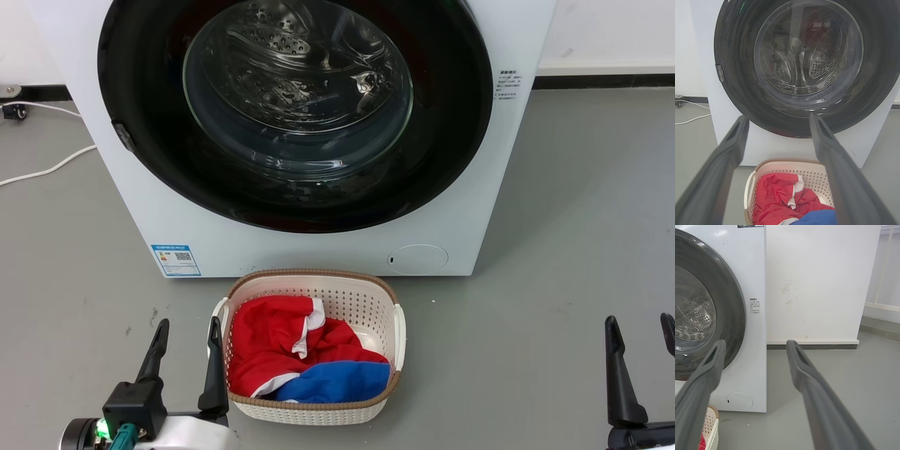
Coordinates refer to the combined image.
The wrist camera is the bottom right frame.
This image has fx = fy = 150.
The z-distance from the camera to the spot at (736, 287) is 38.7 cm.
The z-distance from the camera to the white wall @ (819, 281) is 103.0 cm.
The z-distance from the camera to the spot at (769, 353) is 114.7 cm.
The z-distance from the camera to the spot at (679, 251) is 34.2 cm.
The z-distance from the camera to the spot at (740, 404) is 63.0 cm.
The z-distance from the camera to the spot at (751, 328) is 48.3 cm.
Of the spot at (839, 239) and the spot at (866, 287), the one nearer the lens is the spot at (839, 239).
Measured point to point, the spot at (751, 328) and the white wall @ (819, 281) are 70.7 cm apart.
